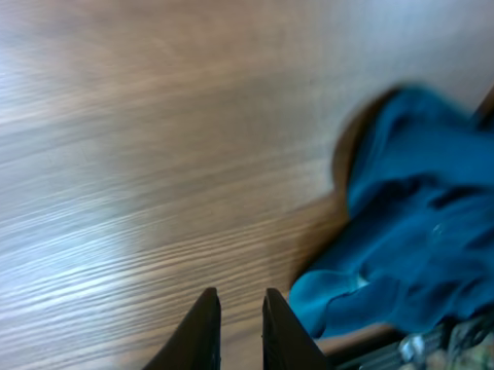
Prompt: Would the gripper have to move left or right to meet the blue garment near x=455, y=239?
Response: right

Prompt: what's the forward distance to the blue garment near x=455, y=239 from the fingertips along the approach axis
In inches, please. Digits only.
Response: 8.9

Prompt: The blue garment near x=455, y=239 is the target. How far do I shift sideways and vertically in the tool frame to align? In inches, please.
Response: right: 9.0, down: 5.4

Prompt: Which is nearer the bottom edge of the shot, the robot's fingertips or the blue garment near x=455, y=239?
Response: the robot's fingertips

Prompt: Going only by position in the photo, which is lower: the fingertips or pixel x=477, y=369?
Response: pixel x=477, y=369

